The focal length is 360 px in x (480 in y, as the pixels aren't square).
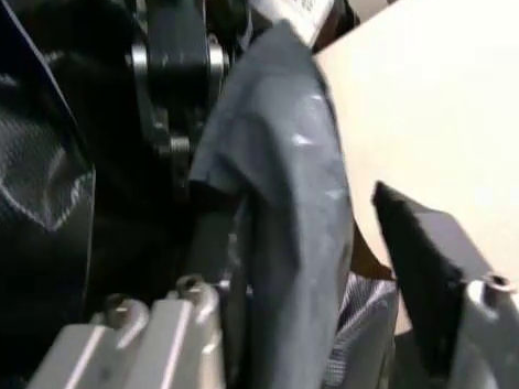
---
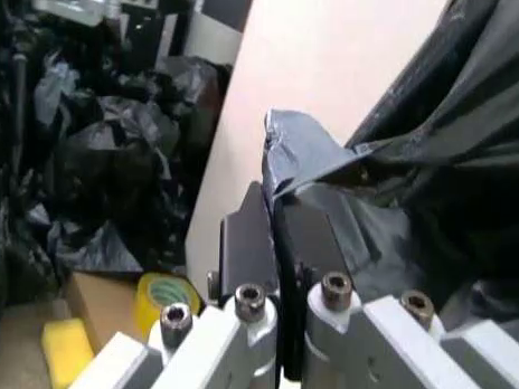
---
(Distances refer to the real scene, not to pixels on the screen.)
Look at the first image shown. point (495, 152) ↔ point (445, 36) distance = 18 cm.
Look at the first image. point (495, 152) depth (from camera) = 46 cm.
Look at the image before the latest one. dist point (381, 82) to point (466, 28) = 14 cm.
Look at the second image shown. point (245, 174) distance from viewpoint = 73 cm.
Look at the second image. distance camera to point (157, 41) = 108 cm.
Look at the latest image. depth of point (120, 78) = 85 cm.
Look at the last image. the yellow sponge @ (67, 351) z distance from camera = 57 cm.
